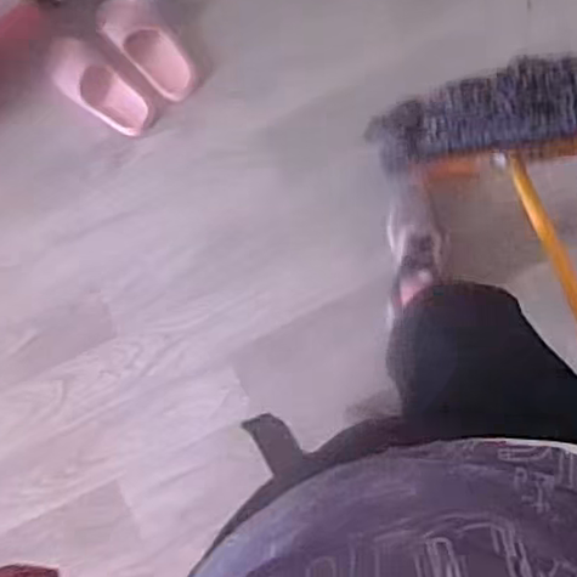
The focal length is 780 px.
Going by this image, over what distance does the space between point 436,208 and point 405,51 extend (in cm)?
31.1

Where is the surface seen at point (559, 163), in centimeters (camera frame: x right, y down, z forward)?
(52.0, -24.2, 143.7)

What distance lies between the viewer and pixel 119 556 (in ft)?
5.23

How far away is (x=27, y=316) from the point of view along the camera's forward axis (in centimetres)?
164.9

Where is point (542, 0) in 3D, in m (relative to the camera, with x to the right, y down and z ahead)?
(0.501, -0.567, 1.433)

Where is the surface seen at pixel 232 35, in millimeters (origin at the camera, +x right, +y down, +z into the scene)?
(-112, -513, 1516)

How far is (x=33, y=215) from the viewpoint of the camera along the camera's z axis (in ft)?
5.33

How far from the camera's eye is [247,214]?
1568mm

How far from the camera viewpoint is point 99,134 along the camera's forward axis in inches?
61.02

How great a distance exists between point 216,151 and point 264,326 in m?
0.36

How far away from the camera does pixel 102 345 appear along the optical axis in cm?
161.1

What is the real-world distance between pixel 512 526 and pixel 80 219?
135.4cm

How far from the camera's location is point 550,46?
57.04 inches

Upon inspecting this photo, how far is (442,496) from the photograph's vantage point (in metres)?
0.41

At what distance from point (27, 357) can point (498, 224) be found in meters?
0.99

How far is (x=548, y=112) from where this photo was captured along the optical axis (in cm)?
142.6
